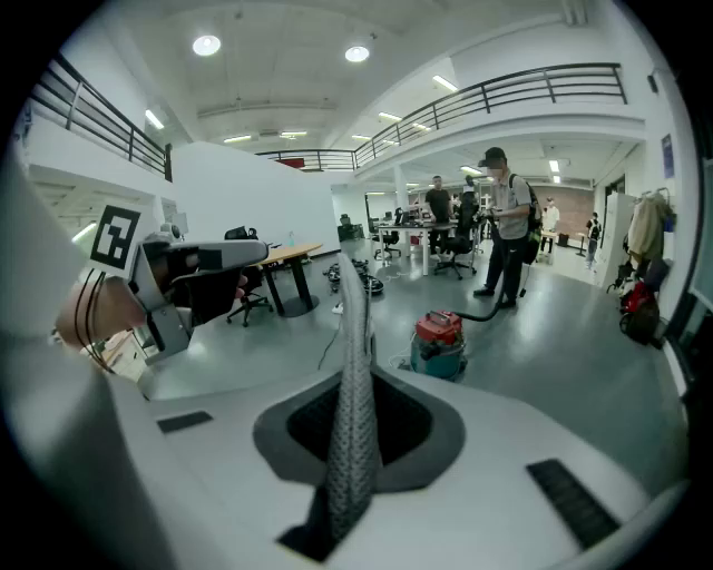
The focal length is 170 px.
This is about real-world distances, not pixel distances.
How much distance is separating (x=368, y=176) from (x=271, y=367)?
6336 millimetres

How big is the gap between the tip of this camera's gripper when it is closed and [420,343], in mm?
840

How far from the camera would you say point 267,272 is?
1746mm

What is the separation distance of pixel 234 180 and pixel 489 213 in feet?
14.319

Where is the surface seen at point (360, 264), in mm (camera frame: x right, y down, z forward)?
(-46, -353, 3163)

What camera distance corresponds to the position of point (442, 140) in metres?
2.834

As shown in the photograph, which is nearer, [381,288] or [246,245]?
[246,245]

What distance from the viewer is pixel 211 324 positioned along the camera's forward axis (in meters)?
1.817

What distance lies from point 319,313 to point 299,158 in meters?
5.888

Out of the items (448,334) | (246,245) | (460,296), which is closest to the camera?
(246,245)

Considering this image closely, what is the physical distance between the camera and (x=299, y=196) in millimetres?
3858

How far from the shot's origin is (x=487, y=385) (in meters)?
0.823

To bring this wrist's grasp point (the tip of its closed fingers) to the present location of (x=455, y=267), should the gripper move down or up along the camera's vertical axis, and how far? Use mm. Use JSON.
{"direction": "up", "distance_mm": 284}

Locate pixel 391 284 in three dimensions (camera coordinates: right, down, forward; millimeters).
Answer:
(415, 22, 2398)

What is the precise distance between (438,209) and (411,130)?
3133mm

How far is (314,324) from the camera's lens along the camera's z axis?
5.595 feet

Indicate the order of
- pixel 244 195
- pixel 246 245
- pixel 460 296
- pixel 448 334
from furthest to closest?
pixel 244 195 → pixel 460 296 → pixel 448 334 → pixel 246 245

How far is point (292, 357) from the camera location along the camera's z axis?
4.200ft

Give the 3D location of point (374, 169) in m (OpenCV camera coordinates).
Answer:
(0.407, -3.858, 5.074)

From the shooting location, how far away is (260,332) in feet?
5.386

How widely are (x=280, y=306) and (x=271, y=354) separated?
0.768 metres

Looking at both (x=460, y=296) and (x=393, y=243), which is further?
(x=393, y=243)

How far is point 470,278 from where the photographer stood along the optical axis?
225.1 cm

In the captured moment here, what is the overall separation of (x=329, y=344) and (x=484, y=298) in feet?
5.850

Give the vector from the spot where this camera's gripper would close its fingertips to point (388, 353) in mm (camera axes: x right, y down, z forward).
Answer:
(202, 490, 1120)

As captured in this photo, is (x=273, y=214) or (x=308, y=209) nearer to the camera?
(x=273, y=214)

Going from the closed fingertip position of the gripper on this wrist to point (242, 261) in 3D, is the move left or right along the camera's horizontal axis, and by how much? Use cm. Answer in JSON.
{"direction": "left", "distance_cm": 12.4}
